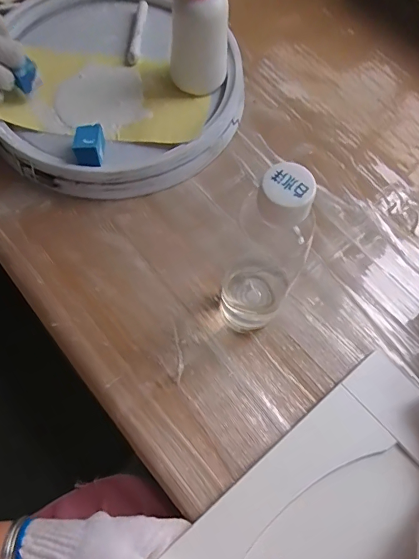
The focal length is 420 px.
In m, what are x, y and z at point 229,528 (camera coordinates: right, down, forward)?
(0.016, 0.200, 0.321)

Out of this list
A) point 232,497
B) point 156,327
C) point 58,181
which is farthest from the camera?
point 58,181

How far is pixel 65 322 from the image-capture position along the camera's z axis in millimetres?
403

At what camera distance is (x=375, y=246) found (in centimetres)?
45.1

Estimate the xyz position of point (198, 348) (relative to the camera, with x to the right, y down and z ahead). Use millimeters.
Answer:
(-11, 66, 395)

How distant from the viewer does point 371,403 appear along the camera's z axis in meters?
0.369

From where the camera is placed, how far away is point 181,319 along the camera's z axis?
409 millimetres

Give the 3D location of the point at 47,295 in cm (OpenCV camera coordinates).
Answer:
(-16.3, 1.7, 41.6)

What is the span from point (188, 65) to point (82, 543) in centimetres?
47.0

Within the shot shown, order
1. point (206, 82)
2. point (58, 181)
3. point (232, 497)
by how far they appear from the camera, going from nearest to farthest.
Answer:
point (232, 497) → point (58, 181) → point (206, 82)

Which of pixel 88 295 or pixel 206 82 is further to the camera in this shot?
pixel 206 82

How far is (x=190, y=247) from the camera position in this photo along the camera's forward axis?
0.443 meters

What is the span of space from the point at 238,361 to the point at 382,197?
0.811 feet

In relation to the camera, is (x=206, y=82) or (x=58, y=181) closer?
(x=58, y=181)

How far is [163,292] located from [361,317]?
198 mm

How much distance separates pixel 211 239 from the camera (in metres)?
0.445

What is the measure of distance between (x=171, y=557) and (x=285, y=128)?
453mm

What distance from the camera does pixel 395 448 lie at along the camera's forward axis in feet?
1.153

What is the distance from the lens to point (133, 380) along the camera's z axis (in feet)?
1.242

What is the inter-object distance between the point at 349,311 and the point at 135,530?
27.7 cm

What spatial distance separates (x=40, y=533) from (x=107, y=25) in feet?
1.823

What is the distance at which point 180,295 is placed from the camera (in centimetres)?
42.0

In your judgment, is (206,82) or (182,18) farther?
(206,82)
